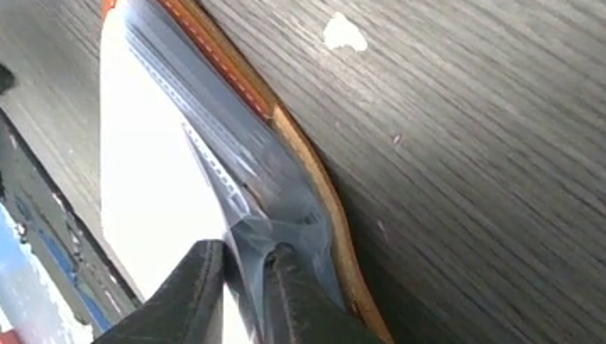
Q1. Please determine whether point (325, 173) is closer to the camera than point (143, 173).
A1. yes

Q2. Under 6 centimeters from the camera, the holder at (317, 200)?
A2. no

Q3. i need the depth for point (385, 26)
(Unit: centimeters) Answer in a sentence.
A3. The distance between the lens and point (385, 26) is 11.4 centimeters.

Q4. Less than 10 centimeters between the lens and point (231, 39)?
A4. no

Q5. Where along the depth axis is point (498, 75), counting from the camera, in centimeters? Answer in a sentence.
A5. In this image, the depth of point (498, 75) is roughly 10.0 centimeters.

Q6. How far is point (498, 75) located from the holder at (317, 200), in centimeters? Answer in a sentence.
A6. The holder at (317, 200) lies at a distance from point (498, 75) of about 5.3 centimeters.

